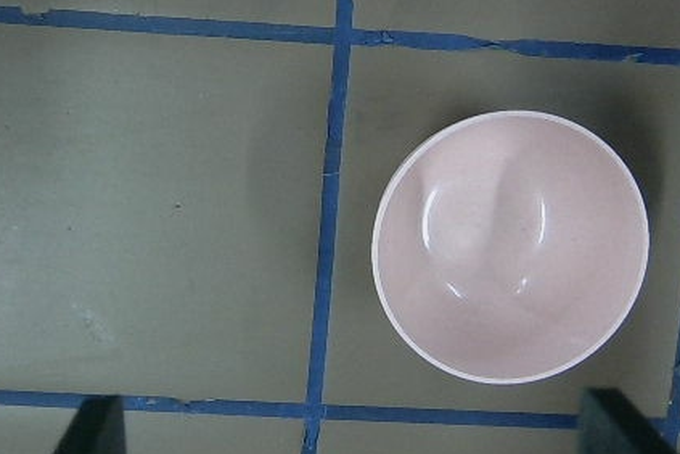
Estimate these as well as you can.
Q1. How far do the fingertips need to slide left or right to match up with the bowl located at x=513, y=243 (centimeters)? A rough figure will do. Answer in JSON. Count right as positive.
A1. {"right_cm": 12}

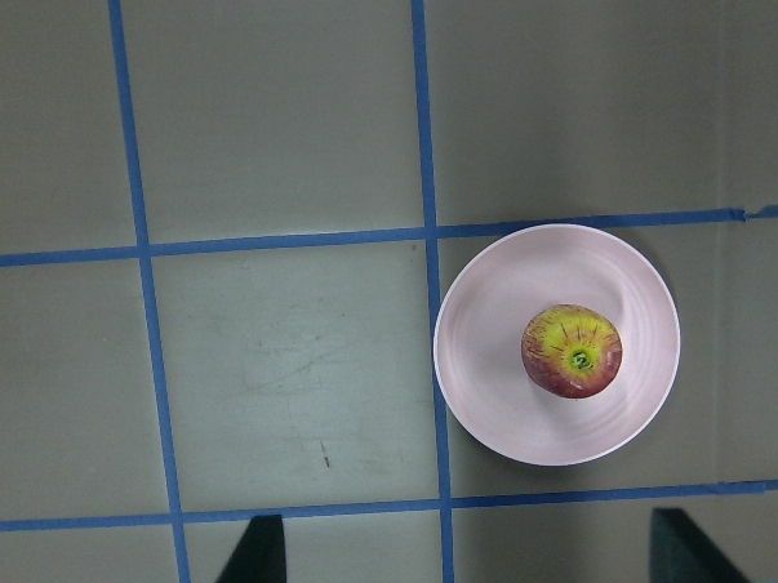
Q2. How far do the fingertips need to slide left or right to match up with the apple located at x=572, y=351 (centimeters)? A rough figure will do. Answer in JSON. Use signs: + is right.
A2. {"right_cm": 10}

